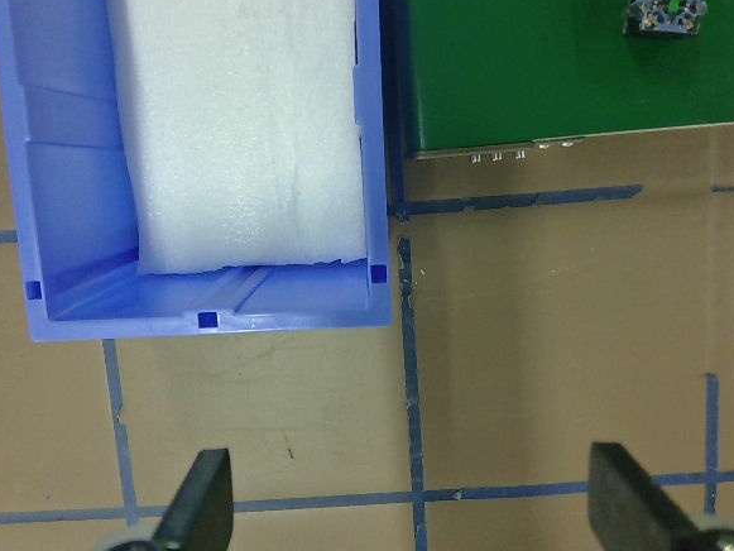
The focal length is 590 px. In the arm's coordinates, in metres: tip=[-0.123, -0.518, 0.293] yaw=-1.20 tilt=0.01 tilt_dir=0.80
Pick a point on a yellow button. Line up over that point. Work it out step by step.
Yellow button: at (666, 1)
Spot straight below the gripper: (386, 323)
Offset right in the picture ≈ 0.172 m
Offset up in the picture ≈ 0.182 m
Picture right, in the arm's axes = (cos(yaw), sin(yaw)) = (cos(-1.20), sin(-1.20)) = (0.362, -0.932)
Picture up, in the arm's axes = (-sin(yaw), cos(yaw)) = (0.932, 0.362)
Move = offset right × picture right + offset up × picture up = 0.172 × (0.362, -0.932) + 0.182 × (0.932, 0.362) = (0.232, -0.094) m
Target = tip + move = (-0.123, -0.518) + (0.232, -0.094) = (0.109, -0.612) m
Length of the move = √(0.232² + (-0.094)²) = 0.250 m
Lined up before the move (within 0.02 m)? 0.250 ≥ 0.02, so no
